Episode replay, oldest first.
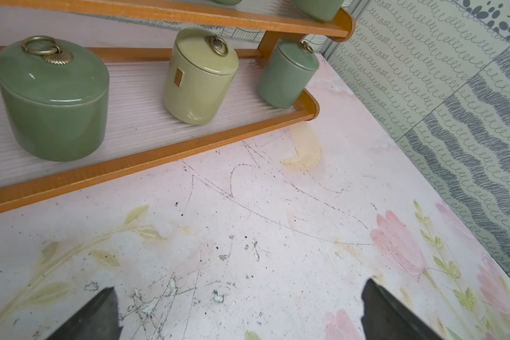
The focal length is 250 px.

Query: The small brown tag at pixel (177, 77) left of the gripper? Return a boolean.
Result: True
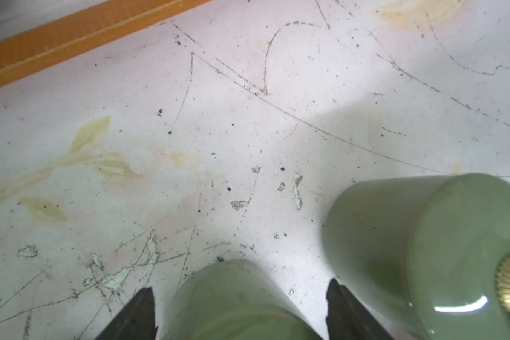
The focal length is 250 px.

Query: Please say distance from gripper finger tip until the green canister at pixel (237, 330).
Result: About 1.1 centimetres
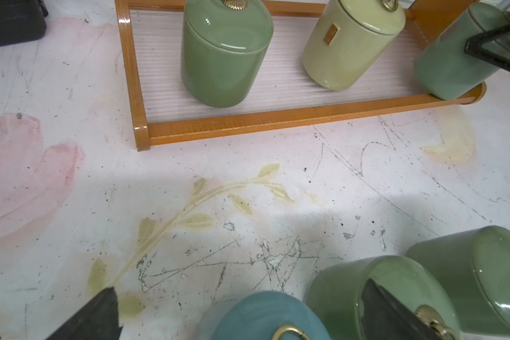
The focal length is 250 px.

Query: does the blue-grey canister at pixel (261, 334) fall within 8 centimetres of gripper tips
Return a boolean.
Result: True
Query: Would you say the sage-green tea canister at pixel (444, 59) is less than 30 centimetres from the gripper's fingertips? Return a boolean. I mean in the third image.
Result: False
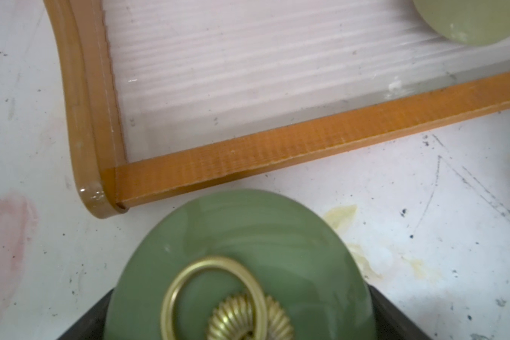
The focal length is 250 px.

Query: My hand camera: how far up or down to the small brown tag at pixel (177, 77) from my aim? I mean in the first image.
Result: Up by 3.3 centimetres
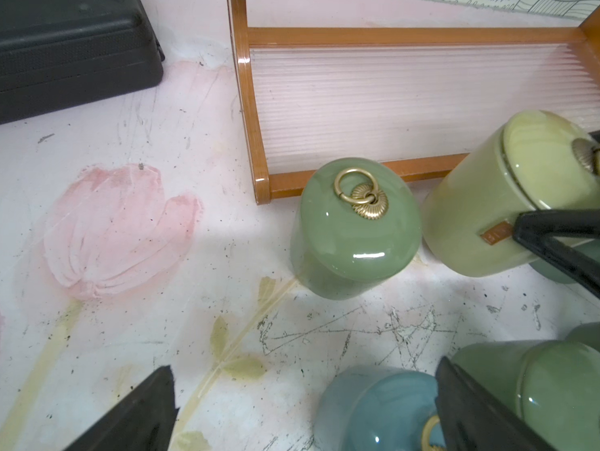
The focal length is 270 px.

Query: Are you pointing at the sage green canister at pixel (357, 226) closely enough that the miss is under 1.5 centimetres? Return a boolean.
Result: False
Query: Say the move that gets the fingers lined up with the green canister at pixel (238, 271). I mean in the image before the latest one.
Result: Left by 0.1 centimetres, up by 3.9 centimetres
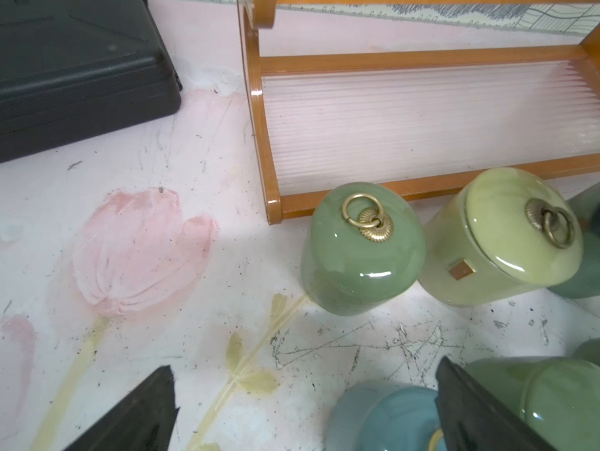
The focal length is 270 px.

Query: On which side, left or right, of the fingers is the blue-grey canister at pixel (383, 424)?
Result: Right
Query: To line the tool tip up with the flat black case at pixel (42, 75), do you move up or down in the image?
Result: Up
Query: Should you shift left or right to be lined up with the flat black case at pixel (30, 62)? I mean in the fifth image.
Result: Left
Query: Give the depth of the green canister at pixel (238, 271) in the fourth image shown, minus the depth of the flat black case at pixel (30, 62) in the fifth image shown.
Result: -14.1 centimetres
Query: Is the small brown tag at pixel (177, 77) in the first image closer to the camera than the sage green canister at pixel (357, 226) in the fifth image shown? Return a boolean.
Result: False
